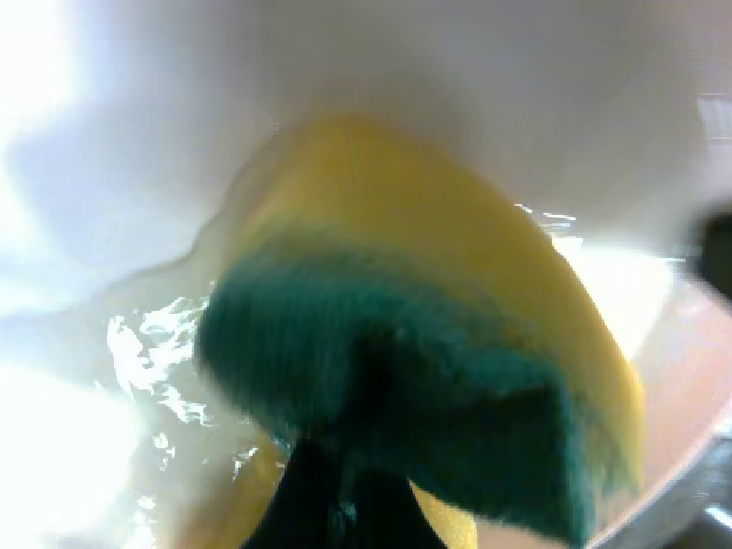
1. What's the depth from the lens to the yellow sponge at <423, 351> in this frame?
About 0.083 m
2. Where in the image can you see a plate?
<43, 183>
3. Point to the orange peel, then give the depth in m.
I don't see an orange peel.
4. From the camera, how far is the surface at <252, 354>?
About 0.086 m
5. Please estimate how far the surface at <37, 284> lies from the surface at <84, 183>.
About 0.019 m
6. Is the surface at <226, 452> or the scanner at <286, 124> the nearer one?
I don't see the scanner anywhere in the frame.
